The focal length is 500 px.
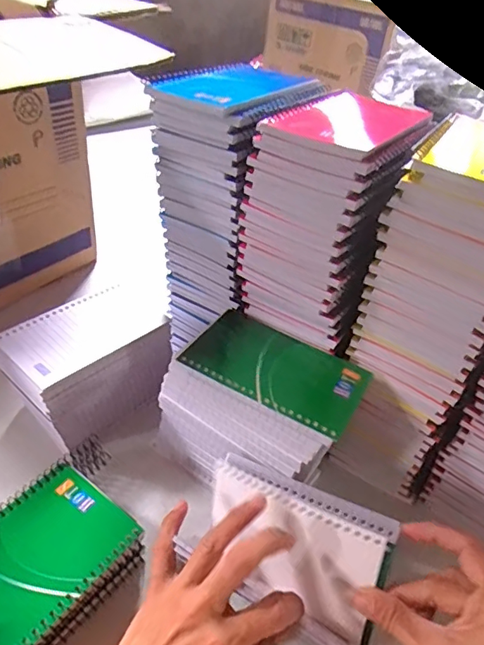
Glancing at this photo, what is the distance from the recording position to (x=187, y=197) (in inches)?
16.28

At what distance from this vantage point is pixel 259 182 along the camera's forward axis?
14.24 inches

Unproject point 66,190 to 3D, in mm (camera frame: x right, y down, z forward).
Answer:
(-206, -155, 585)

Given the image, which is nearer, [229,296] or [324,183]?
[324,183]

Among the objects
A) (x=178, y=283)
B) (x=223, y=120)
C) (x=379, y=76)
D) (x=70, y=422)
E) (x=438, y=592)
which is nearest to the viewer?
(x=438, y=592)

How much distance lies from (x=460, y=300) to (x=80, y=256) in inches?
19.05

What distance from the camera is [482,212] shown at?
302 millimetres

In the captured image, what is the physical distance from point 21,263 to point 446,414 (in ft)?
1.576

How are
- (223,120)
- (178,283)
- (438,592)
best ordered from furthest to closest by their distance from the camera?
(178,283) → (223,120) → (438,592)

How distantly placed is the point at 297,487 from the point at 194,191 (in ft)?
0.799

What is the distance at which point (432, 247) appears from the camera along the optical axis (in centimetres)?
32.3

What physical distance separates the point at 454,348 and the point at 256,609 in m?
0.208

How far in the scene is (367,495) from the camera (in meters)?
0.448

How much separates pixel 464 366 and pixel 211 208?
0.735ft

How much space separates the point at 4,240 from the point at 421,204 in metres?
0.441

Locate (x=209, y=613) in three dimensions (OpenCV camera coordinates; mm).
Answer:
(-19, 167, 286)

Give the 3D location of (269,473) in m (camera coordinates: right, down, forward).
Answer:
(0.021, 0.112, 0.371)

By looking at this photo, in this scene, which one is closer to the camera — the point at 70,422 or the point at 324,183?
the point at 324,183

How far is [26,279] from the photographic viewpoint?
595mm

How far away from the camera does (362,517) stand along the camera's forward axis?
353 millimetres

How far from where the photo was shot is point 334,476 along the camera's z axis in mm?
462

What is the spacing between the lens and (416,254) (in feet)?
1.083
